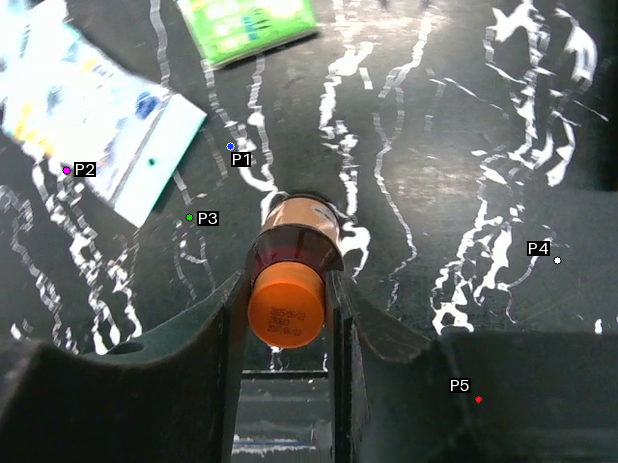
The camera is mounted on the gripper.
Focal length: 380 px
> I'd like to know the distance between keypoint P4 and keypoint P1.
Approximately 20.6 cm.
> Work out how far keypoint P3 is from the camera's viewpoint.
Approximately 23.8 cm.
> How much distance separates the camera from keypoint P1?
Approximately 22.0 cm.
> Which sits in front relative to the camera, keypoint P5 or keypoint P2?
Keypoint P5.
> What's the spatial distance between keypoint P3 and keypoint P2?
Approximately 8.1 cm.
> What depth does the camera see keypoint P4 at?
Approximately 22.6 cm.
